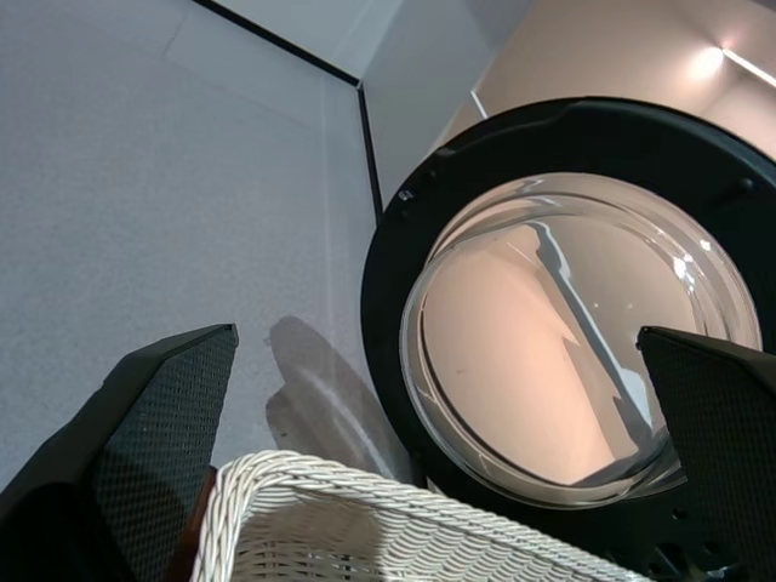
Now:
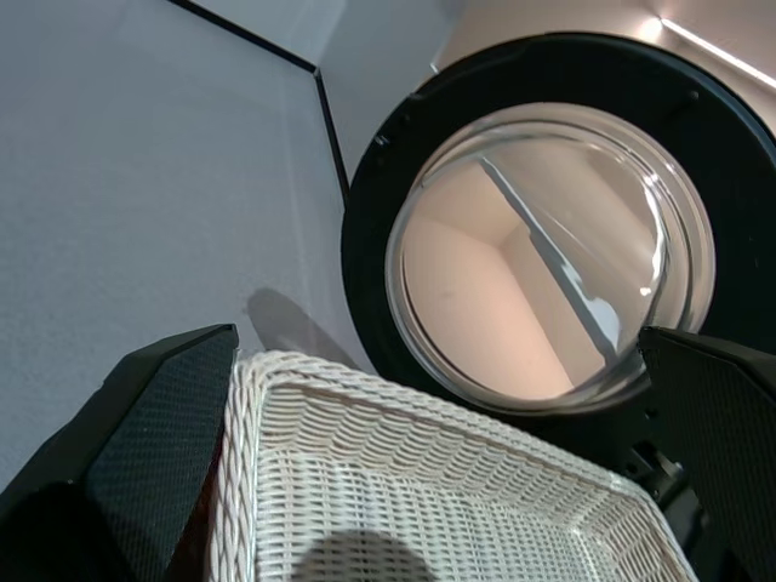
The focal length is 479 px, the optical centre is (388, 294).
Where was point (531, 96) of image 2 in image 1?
[565, 164]
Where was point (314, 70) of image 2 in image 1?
[357, 84]
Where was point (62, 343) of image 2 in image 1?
[84, 370]
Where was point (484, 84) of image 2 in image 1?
[515, 146]
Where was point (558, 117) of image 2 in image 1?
[592, 190]
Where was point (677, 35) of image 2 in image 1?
[738, 67]
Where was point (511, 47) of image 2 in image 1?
[545, 110]
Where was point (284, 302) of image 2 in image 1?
[307, 330]
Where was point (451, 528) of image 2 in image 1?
out of view
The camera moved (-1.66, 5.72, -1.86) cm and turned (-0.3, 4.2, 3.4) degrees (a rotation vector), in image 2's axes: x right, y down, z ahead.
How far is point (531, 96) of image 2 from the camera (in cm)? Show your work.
In image 1: (565, 164)
Lens distortion: small
Corrected for the turn = (565, 164) rotated by (0.3, -4.2, -3.4) degrees = (518, 155)
Disparity in y = 155 − 96 = 59 px
Pixels from centre = 155 − 294 = -139 px
Depth = (focal length × move down − pixels from centre × move ahead) ÷ disparity = (479 × 5.72 − (-139) × (-1.86)) ÷ 59 = (2739.88 − 258.54) ÷ 59 = 2481.34 ÷ 59 = 42.1 cm
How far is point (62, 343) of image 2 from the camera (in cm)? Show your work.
In image 1: (84, 370)
Lens distortion: small
Corrected for the turn = (84, 370) rotated by (0.3, -4.2, -3.4) degrees = (38, 391)
Disparity in y = 391 − 343 = 48 px
Pixels from centre = 391 − 294 = 97 px
Depth = (focal length × move down − pixels from centre × move ahead) ÷ disparity = (479 × 5.72 − 97 × (-1.86)) ÷ 48 = (2739.88 − (-180.42)) ÷ 48 = 2920.3 ÷ 48 = 60.8 cm
